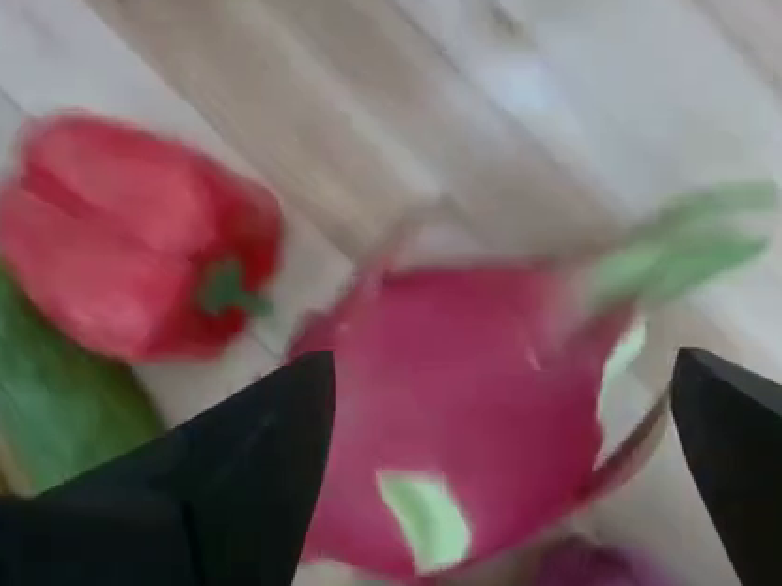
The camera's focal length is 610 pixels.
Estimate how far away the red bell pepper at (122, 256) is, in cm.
18.1
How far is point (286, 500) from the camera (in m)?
0.083
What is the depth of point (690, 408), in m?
0.098
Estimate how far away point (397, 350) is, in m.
0.154
